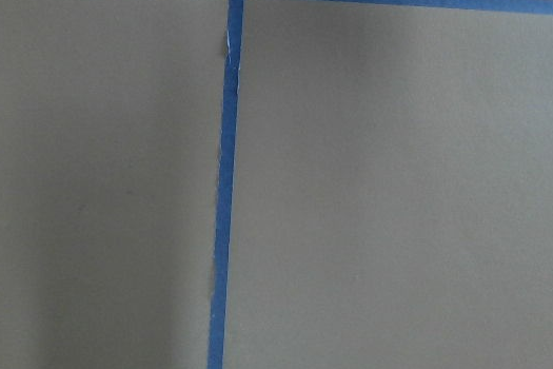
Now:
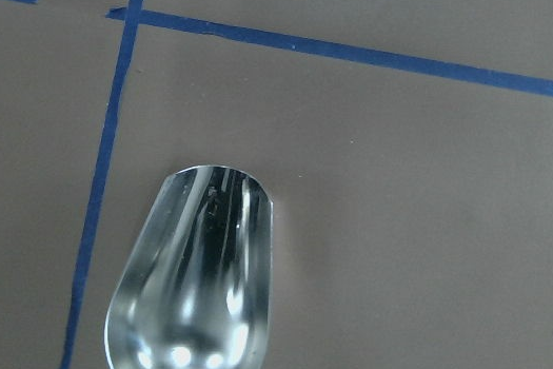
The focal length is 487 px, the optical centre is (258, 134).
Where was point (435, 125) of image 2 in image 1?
out of view
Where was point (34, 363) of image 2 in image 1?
out of view
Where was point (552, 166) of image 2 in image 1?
[64, 51]
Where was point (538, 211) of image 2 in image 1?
[57, 97]
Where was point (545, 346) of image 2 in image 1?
[81, 227]
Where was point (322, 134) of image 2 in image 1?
out of view
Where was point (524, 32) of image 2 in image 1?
out of view
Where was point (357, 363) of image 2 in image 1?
out of view
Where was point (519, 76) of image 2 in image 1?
out of view
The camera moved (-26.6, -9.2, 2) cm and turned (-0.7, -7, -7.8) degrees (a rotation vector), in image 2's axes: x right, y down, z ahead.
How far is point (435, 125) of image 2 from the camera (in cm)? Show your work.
Match in image 1: out of view, so can't triangulate
Estimated depth ≈ 31.8 cm
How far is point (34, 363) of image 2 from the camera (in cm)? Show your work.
Match in image 1: out of view, so can't triangulate
Estimated depth ≈ 34.3 cm
